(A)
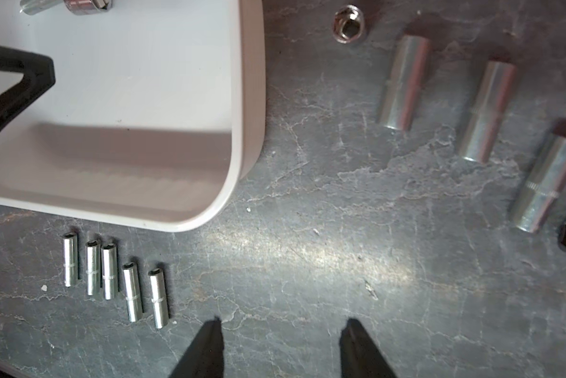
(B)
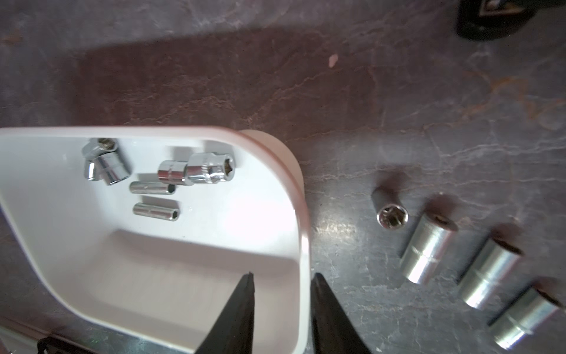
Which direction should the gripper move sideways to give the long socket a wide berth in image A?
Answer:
Right.
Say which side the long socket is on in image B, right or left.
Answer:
Right.
